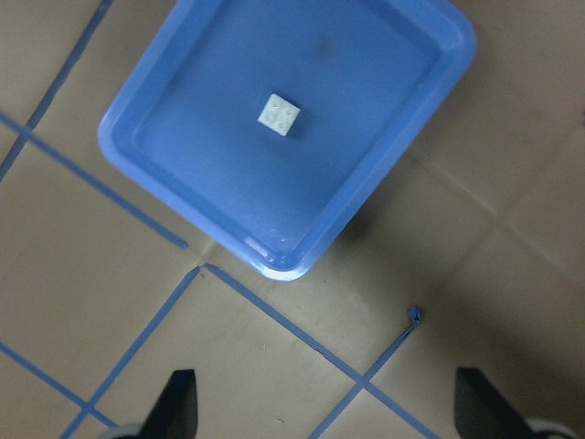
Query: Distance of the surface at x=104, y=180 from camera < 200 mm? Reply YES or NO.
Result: NO
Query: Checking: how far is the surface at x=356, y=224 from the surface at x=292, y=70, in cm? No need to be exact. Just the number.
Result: 18
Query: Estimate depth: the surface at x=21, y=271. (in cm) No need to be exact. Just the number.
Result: 50
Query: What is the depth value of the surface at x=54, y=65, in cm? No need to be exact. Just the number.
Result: 46
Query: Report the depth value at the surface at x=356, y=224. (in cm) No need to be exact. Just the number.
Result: 48
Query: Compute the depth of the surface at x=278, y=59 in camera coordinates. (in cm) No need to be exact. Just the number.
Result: 45
